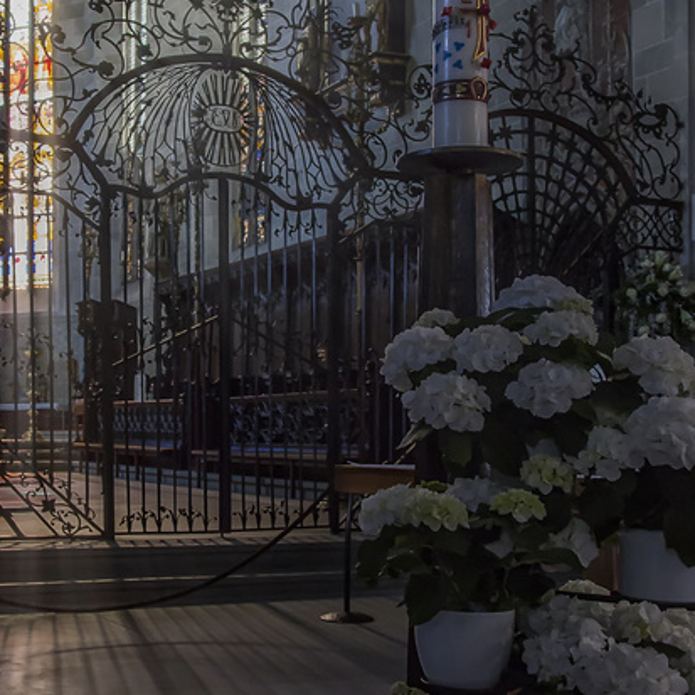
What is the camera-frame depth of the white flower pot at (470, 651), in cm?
226.6
